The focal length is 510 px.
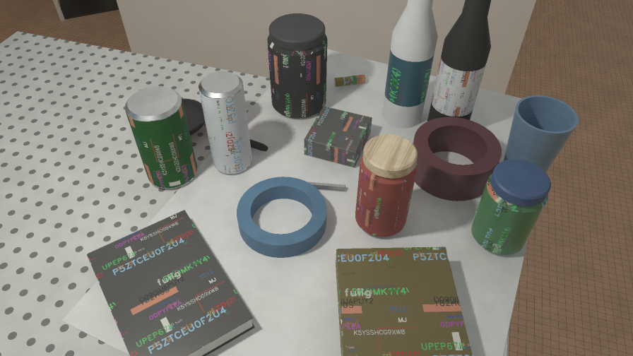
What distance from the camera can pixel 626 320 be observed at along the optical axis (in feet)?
4.064

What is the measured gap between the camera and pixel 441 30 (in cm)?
102.2

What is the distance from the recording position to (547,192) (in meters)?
0.528

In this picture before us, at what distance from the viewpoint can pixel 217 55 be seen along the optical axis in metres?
1.237

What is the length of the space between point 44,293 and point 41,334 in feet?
0.165

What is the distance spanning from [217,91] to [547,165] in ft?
1.363

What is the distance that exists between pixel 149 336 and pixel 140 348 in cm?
1.4

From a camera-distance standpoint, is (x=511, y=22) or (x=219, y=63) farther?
(x=219, y=63)

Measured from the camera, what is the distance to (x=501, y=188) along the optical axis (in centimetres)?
53.2

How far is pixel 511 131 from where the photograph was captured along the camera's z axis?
63.3 cm

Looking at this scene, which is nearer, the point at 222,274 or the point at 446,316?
the point at 446,316

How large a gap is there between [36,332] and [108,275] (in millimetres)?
88

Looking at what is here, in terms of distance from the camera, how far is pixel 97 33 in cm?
215.5

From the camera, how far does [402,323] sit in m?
0.501

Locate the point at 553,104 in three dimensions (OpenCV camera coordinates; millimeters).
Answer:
(295, -91, 630)

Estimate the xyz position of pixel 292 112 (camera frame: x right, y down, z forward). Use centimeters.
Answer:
(-3.6, -9.7, 75.3)

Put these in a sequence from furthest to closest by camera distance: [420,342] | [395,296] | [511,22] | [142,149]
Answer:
[511,22] > [142,149] > [395,296] > [420,342]
